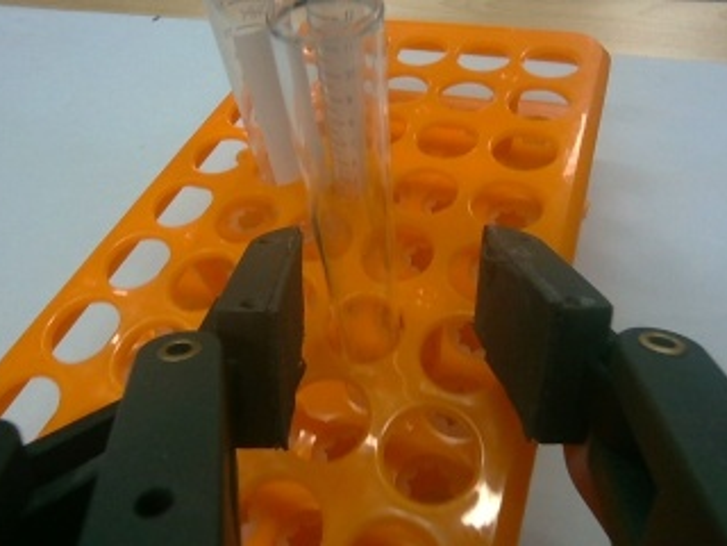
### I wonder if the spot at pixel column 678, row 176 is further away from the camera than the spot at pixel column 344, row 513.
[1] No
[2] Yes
[2]

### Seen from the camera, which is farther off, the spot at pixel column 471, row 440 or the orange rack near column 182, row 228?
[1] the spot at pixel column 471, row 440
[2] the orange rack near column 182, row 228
[2]

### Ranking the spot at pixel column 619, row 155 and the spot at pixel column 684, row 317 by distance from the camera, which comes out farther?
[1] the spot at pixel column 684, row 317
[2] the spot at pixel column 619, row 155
[2]

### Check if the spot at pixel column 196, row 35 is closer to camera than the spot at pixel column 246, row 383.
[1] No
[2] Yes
[1]

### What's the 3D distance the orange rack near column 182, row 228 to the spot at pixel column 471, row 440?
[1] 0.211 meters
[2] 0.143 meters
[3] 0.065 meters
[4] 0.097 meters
[4]

